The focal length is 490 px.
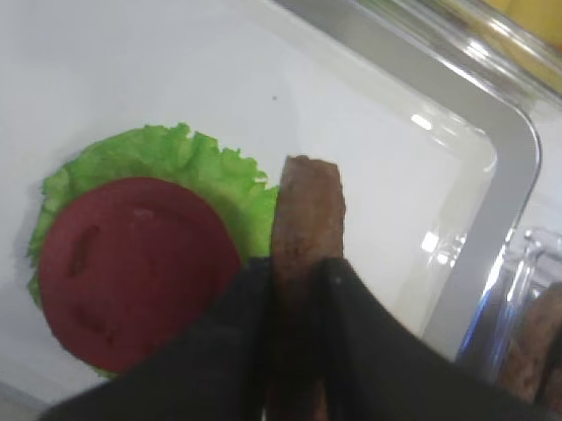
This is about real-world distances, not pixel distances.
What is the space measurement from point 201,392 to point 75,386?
203mm

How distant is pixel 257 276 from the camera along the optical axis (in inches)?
4.15

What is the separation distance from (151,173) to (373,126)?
0.125 m

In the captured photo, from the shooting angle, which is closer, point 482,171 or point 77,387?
point 77,387

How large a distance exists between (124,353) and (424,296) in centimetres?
15.8

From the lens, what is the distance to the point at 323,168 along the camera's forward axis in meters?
0.134

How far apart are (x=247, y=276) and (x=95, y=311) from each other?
0.136m

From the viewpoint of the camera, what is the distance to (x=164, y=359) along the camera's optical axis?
7.3 cm

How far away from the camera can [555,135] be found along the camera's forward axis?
0.300 meters

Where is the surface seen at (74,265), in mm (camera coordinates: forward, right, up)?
(217, -88, -23)

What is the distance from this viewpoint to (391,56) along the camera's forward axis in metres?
0.269

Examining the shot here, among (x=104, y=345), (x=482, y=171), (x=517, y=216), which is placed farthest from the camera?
(x=482, y=171)

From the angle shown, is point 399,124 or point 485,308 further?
point 399,124

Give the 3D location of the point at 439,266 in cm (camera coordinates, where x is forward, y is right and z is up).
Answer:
(27.8, 8.9, -3.1)

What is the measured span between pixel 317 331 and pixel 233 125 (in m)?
0.168

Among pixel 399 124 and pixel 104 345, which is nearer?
pixel 104 345

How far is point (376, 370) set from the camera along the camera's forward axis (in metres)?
0.069

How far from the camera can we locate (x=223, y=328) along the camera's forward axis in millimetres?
84

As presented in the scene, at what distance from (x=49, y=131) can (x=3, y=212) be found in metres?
0.043

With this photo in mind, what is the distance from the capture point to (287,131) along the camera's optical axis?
0.874 ft

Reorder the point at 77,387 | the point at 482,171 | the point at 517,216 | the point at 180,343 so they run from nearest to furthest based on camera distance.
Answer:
the point at 180,343 < the point at 77,387 < the point at 517,216 < the point at 482,171

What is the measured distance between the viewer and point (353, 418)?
6.9 cm

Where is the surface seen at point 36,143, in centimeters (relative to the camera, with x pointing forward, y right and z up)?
(24.1, -11.7, 3.2)
